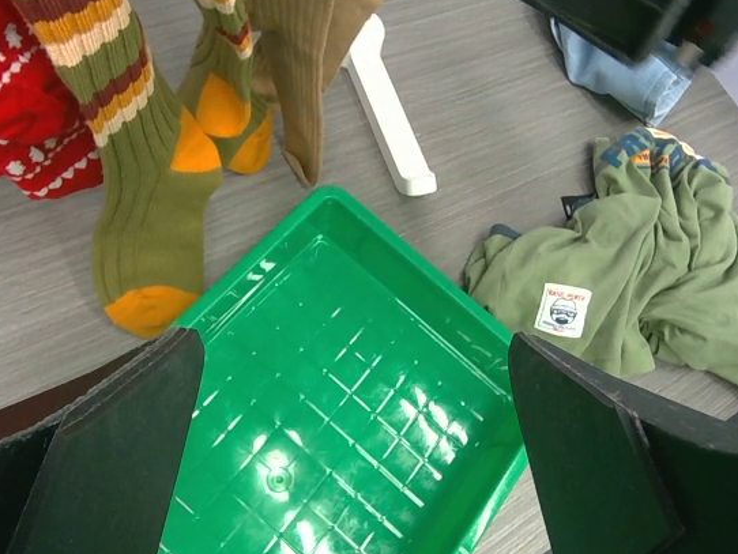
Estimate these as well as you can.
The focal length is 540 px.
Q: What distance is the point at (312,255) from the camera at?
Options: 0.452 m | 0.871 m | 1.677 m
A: 0.452 m
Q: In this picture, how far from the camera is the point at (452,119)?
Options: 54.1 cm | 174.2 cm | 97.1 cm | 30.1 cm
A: 54.1 cm
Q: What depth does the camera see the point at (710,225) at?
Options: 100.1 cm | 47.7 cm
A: 47.7 cm
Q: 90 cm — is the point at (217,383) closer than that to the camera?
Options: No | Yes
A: Yes
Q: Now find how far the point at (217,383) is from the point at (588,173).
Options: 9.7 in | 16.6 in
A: 16.6 in
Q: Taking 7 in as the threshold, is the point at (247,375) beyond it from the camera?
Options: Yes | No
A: Yes
